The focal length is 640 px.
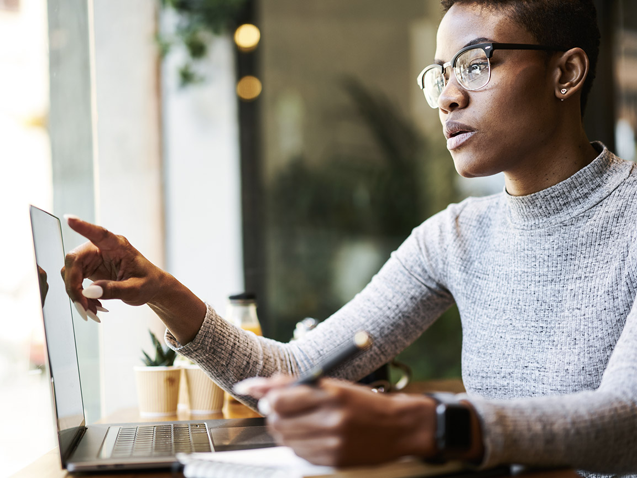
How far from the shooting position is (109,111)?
68.5 inches

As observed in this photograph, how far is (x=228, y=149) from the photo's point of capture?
76.7 inches

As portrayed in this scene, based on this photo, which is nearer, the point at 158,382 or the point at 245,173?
the point at 158,382

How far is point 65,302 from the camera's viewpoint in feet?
3.01

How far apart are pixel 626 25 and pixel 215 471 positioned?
1966 millimetres

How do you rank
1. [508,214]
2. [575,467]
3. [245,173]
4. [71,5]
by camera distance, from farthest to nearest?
[245,173] > [71,5] > [508,214] > [575,467]

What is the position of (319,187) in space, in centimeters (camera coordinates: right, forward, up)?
(0, 204, 16)

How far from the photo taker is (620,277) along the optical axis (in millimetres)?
948

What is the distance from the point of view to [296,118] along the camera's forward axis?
2.02 m

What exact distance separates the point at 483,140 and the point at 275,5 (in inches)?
46.1

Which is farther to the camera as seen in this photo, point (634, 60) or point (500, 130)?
point (634, 60)

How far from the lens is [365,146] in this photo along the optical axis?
2.08 meters

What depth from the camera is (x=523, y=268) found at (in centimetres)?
108

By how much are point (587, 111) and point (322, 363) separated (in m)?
1.39

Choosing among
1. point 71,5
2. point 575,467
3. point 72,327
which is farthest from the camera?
point 71,5

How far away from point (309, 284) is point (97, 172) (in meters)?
0.71

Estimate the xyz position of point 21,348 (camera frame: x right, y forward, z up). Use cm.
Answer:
(-62, 134, -23)

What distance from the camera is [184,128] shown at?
1899 millimetres

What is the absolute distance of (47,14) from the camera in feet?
4.78

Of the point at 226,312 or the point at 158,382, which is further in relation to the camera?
the point at 226,312

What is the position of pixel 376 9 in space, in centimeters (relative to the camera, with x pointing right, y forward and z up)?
(19, 211, 75)

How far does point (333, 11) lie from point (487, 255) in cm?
121

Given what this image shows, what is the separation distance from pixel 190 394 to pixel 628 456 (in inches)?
32.5
